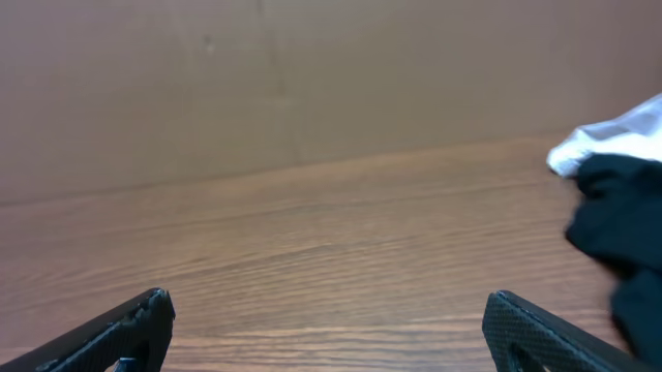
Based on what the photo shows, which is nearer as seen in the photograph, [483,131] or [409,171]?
[409,171]

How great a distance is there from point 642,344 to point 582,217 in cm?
16.4

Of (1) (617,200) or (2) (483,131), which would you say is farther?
(2) (483,131)

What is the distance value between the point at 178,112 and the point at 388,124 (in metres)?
0.380

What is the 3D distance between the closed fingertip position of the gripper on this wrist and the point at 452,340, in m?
0.223

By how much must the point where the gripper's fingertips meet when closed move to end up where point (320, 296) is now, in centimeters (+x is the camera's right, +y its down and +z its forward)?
(-0.8, 7.8, 24.6)

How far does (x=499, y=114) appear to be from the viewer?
0.572 meters

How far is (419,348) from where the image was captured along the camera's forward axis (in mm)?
270

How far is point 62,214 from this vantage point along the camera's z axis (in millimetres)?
641

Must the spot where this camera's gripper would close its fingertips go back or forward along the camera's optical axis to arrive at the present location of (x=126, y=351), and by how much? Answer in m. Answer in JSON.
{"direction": "back", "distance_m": 0.020}

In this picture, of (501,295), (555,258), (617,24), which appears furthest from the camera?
(617,24)

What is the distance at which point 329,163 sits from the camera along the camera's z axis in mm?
625

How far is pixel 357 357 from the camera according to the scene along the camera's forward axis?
27.3cm

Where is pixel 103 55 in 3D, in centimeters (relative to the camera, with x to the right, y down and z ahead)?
(-38.2, -22.1, 56.6)

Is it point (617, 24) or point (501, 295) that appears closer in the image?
point (501, 295)

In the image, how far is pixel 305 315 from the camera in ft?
1.052

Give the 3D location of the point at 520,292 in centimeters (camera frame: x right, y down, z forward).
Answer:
(17.3, 9.7, 29.8)

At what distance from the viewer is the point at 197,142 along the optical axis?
2.085 ft

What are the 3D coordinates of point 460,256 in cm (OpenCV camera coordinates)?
(14.0, 7.6, 35.2)

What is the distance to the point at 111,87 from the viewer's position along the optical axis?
0.593 m

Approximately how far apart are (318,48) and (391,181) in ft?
0.803

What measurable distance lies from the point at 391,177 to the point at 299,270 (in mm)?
233

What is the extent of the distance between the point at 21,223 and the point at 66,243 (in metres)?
0.202

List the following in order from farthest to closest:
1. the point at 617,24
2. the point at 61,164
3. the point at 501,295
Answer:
the point at 61,164 > the point at 617,24 > the point at 501,295

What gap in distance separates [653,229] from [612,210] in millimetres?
39

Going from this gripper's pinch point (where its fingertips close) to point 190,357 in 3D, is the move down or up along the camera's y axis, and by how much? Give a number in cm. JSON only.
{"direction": "down", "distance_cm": 12.2}

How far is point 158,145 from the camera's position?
643 millimetres
